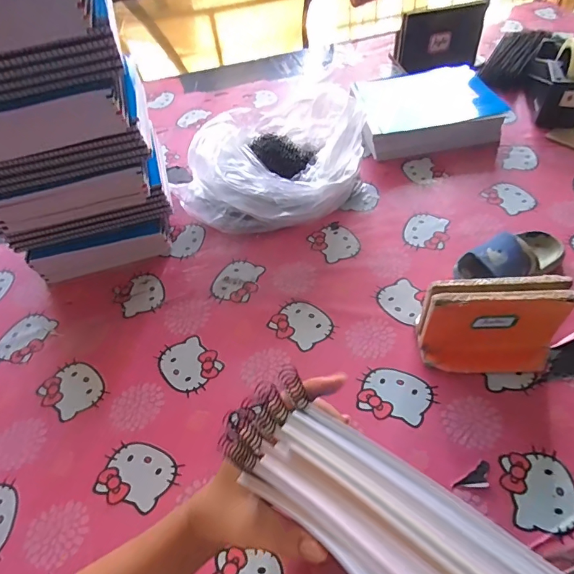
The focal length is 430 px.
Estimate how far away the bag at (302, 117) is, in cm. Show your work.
Endpoints: (171, 192), (363, 113)
Physical size ≈ 36.5 cm
Size in the image = √((363 - 171)² + (192 - 113)²) = 208 px
Distance = focal length · physical size / size in the image = 430 · 36.5 / 208 = 75.5 cm
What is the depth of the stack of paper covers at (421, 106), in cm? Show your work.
Endpoints: (363, 133), (510, 107)
Physical size ≈ 31.0 cm
Size in the image = √((510 - 363)² + (133 - 107)²) = 149 px
Distance = focal length · physical size / size in the image = 430 · 31.0 / 149 = 89.5 cm
